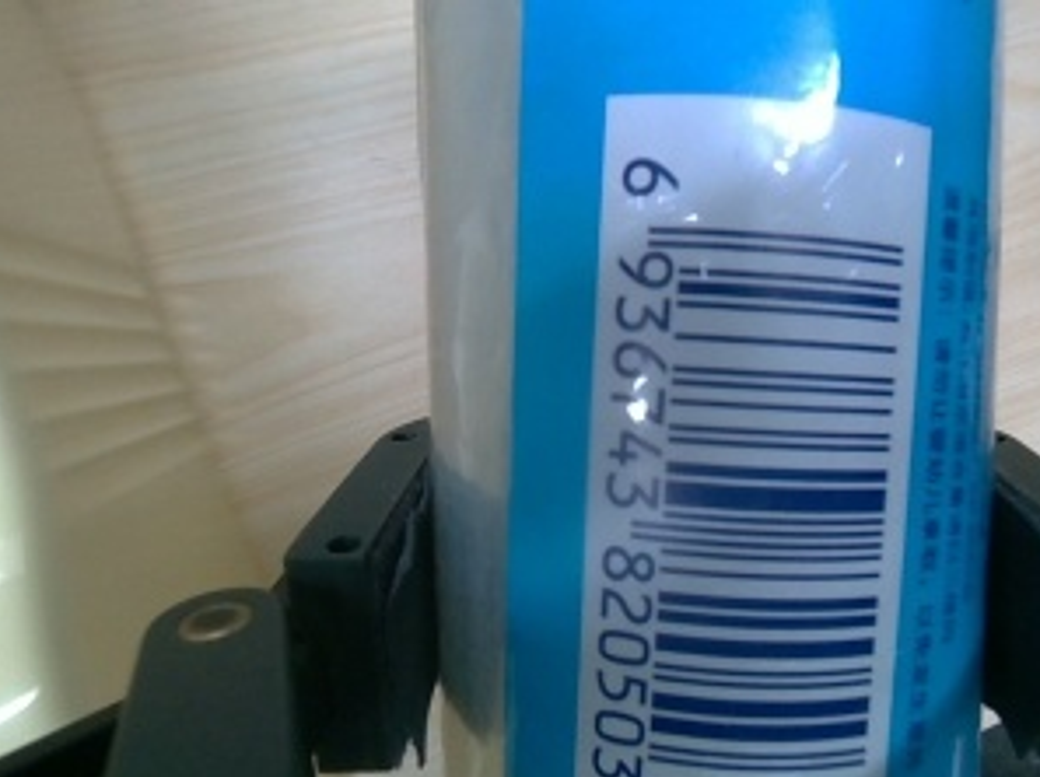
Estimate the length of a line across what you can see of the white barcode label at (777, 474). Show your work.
Physical size ≈ 2.8 cm
Endpoints: (588, 464), (906, 481)
Apparent size = √((906 − 588)² + (481 − 464)²) = 318 px
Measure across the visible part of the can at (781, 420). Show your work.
Physical size ≈ 5.4 cm
Endpoints: (435, 420), (989, 420)
Apparent size = 989 − 435 = 554 px
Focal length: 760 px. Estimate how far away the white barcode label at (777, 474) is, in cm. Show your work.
Distance from the camera = focal length × physical size / apparent size = 760 × 2.8 / 318 = 6.7 cm
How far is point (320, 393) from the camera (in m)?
0.247
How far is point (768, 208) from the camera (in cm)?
6.1
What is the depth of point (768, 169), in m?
0.061
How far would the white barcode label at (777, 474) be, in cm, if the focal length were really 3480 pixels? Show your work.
Distance from the camera = focal length × physical size / apparent size = 3480 × 2.8 / 318 = 30.6 cm
